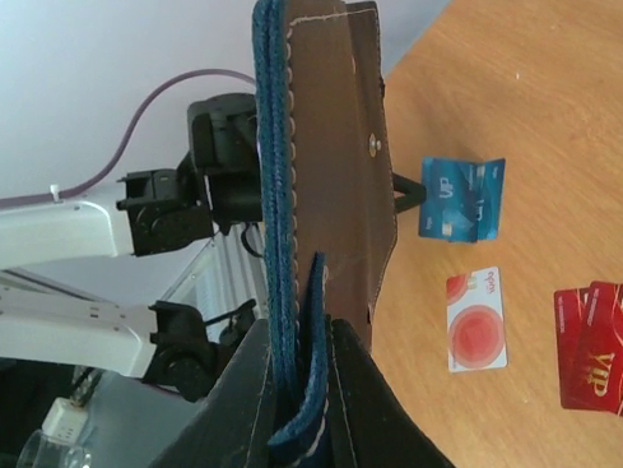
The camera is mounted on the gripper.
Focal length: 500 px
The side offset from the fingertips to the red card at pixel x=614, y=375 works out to 20.9 cm to the right.
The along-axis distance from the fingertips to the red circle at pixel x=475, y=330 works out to 25.1 cm.
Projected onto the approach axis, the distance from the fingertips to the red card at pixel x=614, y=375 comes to 16.8 cm.
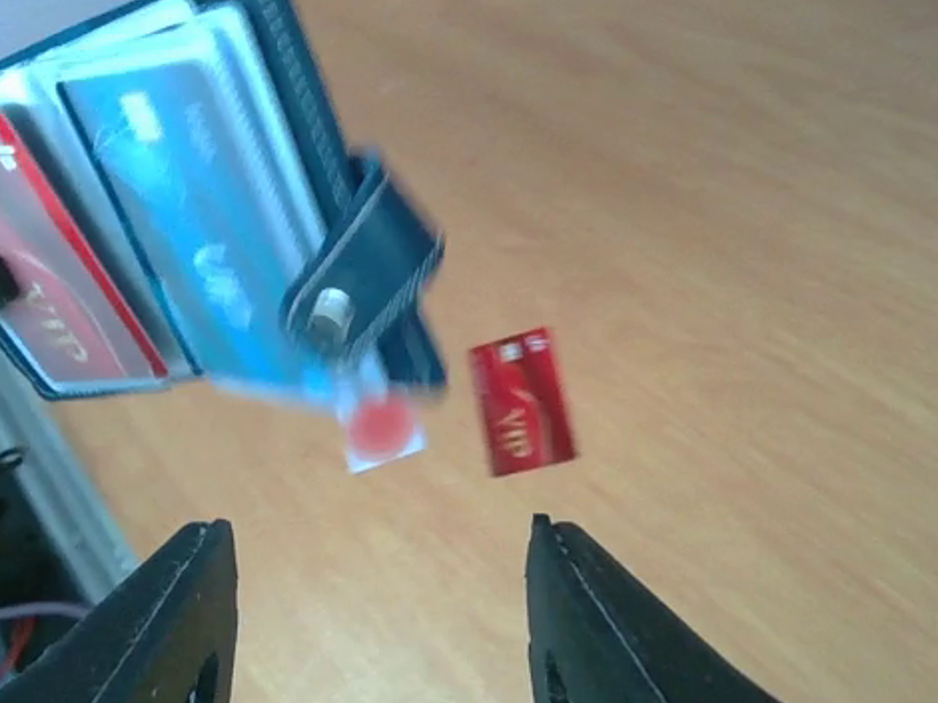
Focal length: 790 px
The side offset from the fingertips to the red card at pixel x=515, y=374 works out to 8.4 cm to the right.
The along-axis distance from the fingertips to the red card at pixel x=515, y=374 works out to 34.7 cm.
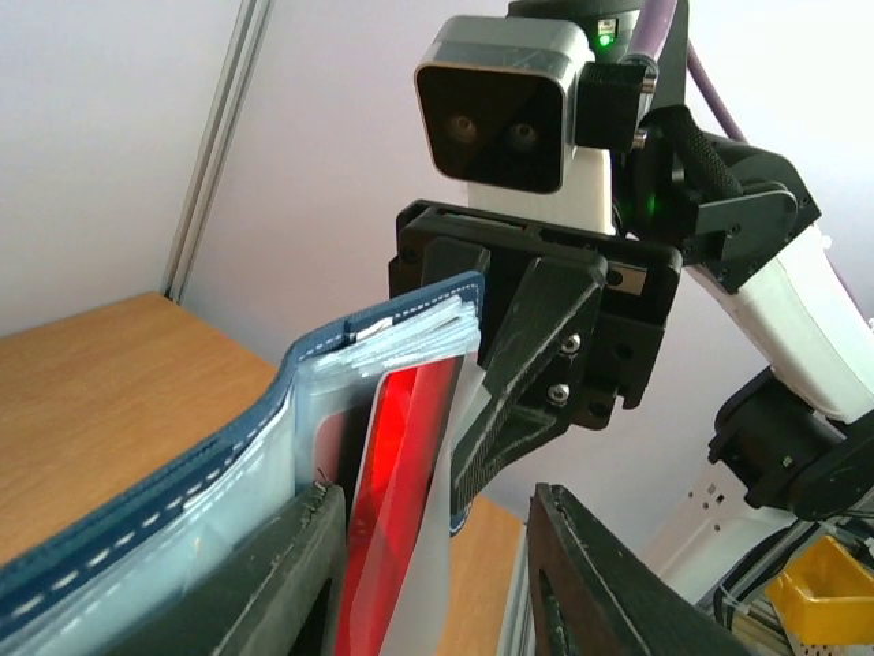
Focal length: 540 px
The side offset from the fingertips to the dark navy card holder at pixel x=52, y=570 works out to 3.6 cm to the left.
